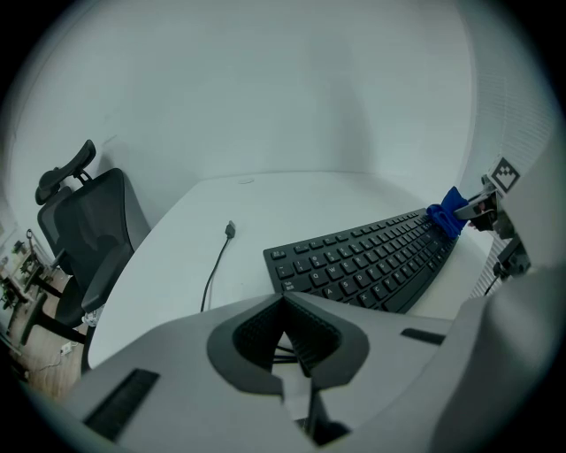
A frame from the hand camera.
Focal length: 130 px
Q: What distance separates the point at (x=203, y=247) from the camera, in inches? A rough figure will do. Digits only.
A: 7
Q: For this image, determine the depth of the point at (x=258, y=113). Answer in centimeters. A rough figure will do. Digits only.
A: 39
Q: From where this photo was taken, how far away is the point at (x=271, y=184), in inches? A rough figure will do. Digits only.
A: 16
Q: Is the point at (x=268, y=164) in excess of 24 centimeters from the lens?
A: yes
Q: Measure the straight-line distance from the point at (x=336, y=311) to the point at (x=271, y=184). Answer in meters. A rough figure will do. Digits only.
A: 0.39
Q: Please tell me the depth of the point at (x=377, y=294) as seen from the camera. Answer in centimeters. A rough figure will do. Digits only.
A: 10
